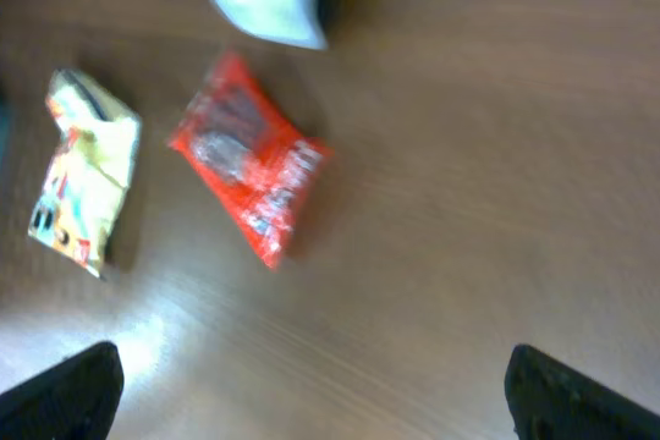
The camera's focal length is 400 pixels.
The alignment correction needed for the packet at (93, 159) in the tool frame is 23.4 centimetres to the left and 4.5 centimetres down.
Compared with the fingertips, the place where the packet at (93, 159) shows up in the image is higher.
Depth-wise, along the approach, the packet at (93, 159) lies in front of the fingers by 33.2 centimetres.
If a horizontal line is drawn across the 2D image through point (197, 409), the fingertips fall above it.
